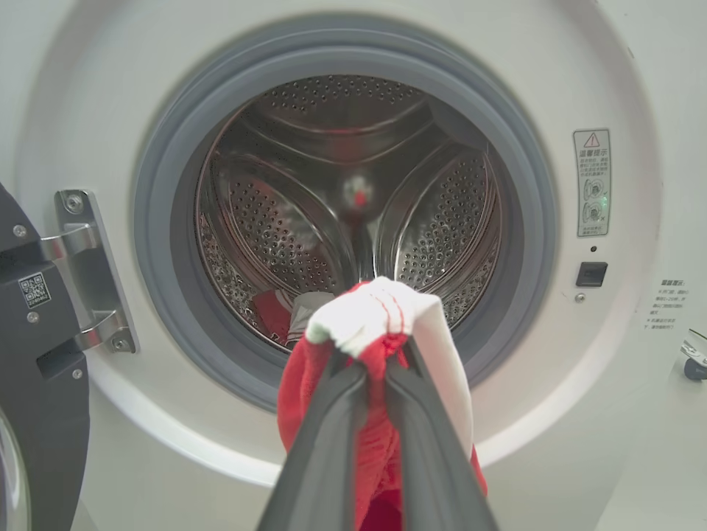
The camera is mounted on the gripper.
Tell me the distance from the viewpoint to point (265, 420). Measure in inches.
13.5in.
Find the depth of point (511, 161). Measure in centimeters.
Roughly 25.1cm from the viewpoint.
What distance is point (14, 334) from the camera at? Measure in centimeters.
Somewhere near 22.5cm.
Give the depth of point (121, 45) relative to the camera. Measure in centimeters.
It's roughly 22.7cm from the lens.
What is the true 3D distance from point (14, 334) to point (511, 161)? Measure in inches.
Just about 13.6in.
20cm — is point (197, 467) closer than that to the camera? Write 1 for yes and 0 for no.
0
